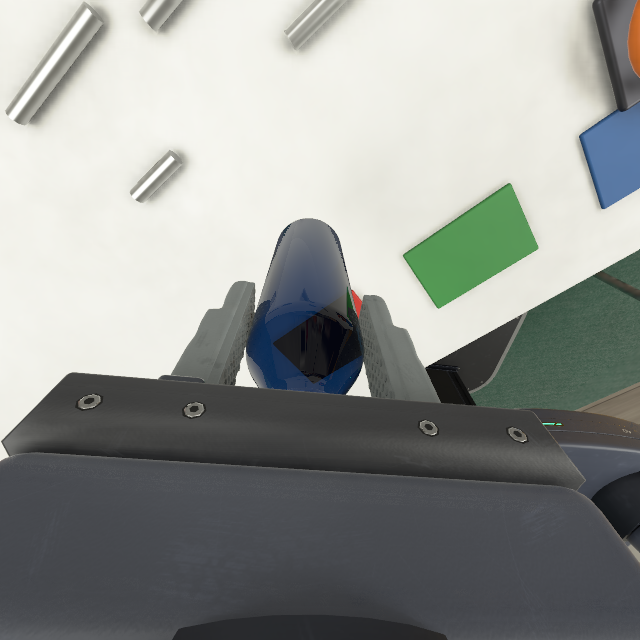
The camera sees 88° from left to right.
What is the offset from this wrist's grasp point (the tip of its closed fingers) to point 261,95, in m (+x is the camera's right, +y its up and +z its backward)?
(-0.048, 0.200, -0.141)

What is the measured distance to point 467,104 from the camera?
0.311 meters

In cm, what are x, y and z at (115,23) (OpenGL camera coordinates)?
(-17.2, 24.9, -27.7)

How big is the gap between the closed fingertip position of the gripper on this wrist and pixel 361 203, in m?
0.230

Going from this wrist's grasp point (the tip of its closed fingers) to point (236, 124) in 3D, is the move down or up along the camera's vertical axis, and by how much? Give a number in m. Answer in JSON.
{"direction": "up", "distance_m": 0.180}

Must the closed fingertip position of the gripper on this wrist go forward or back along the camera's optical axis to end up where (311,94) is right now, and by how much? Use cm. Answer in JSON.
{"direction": "forward", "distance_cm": 14.1}

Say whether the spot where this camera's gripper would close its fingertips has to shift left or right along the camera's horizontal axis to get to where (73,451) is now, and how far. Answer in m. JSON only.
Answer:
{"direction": "left", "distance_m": 0.038}

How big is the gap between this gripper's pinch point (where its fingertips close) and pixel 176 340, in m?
0.333

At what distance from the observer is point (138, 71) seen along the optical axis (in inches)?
11.57

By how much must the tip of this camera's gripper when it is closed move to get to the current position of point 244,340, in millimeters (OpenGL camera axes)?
(-26, -16, 24)

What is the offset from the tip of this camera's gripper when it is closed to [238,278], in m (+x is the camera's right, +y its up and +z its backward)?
(-0.092, 0.043, -0.232)

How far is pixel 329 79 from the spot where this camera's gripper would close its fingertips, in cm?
25.2

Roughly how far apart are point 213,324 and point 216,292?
30.1 centimetres

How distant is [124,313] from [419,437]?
0.439 metres

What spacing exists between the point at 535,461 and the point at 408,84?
34.1cm

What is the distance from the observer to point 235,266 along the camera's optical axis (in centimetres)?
38.8

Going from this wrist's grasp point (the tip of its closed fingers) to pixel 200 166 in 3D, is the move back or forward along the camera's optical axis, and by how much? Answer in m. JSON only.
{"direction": "forward", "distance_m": 0.170}

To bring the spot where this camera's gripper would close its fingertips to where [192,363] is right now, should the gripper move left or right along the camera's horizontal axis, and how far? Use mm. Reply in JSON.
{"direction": "left", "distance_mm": 33}

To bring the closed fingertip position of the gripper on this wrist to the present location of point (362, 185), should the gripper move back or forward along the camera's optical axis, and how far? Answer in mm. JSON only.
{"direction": "forward", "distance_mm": 182}

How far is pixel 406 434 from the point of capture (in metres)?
0.070
